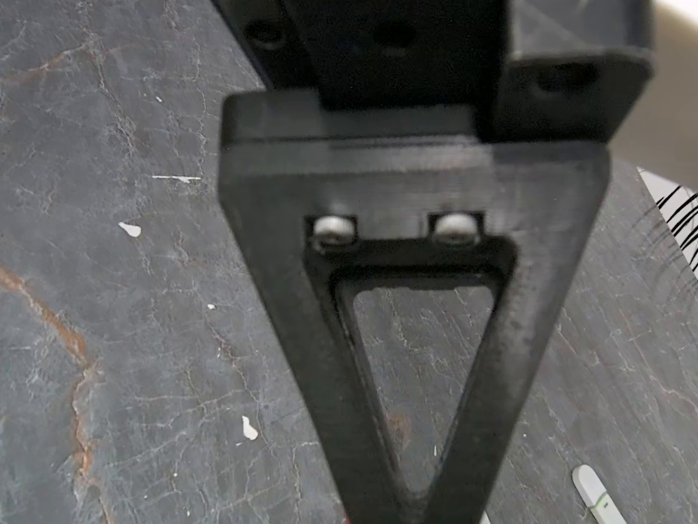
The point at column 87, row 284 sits 246 millimetres from the camera.
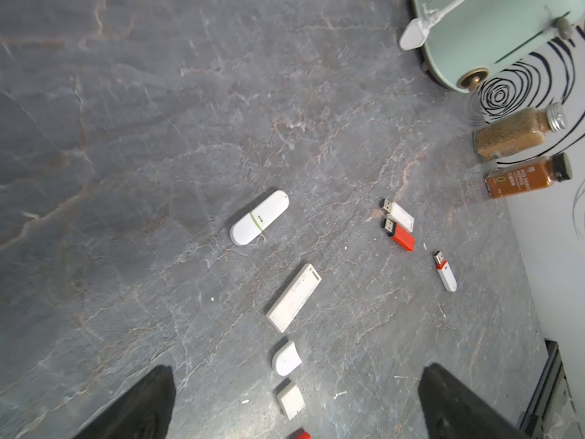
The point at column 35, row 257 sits 138 millimetres from the camera.
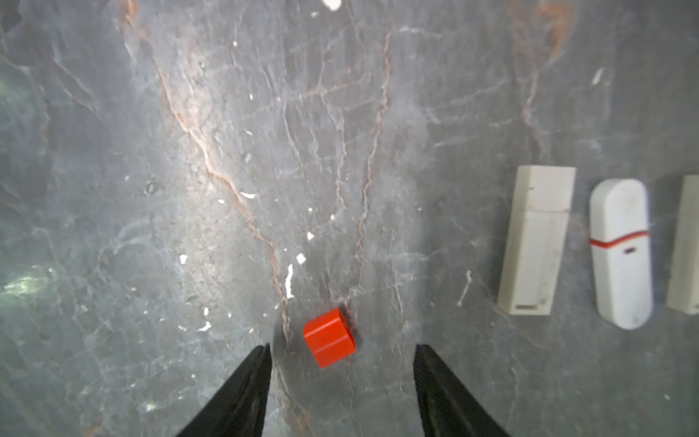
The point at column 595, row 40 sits 91 millimetres from the camera.
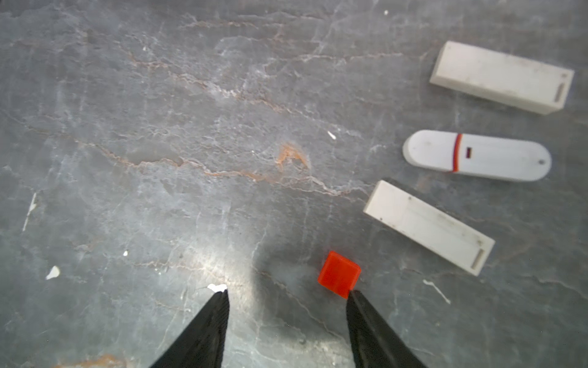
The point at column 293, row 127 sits 120 millimetres from the camera.
